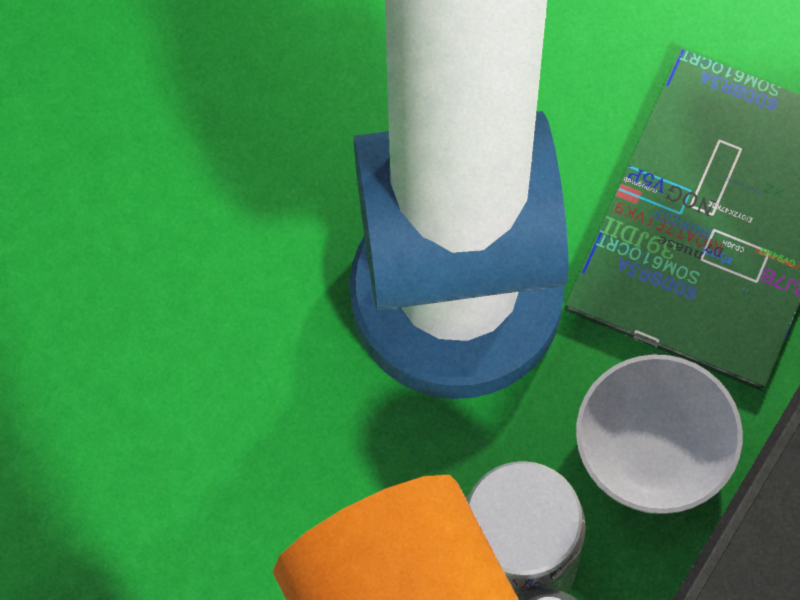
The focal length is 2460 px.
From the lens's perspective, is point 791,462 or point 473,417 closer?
point 791,462

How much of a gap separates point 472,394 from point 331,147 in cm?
20.6

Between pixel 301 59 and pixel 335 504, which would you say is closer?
pixel 335 504

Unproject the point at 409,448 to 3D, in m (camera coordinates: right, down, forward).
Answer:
(0.006, 0.097, 1.610)

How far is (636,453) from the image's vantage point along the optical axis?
1603 millimetres

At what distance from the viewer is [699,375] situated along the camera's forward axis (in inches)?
62.95

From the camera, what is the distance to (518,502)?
1.485 metres

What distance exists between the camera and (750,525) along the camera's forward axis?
1.411m

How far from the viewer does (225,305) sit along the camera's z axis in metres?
1.647

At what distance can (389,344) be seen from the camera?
5.245 feet

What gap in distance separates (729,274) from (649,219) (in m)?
0.065

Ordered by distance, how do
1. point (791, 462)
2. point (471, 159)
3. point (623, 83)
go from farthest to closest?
1. point (623, 83)
2. point (791, 462)
3. point (471, 159)

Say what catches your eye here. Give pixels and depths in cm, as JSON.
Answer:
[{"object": "book", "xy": [705, 225], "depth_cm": 165.2}, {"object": "bowl", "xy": [659, 434], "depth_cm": 160.8}]

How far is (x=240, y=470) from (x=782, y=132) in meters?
0.434

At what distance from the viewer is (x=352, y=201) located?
1673 millimetres

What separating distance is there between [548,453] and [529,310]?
9.4cm

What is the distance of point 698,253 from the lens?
164.5 cm

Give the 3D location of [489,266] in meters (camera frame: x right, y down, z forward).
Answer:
(0.053, -0.020, 1.463)
